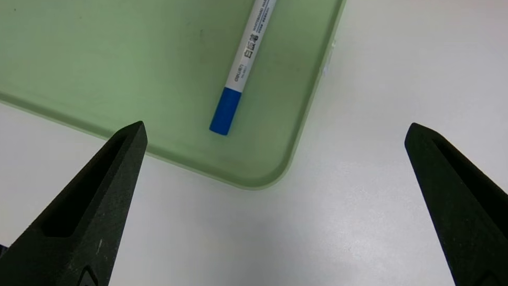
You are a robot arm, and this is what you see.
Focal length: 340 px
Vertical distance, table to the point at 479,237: 21 centimeters
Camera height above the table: 29 centimeters
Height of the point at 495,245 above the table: 21 centimeters
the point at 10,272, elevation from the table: 24 centimeters
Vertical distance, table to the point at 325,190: 0 centimeters
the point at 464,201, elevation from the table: 20 centimeters
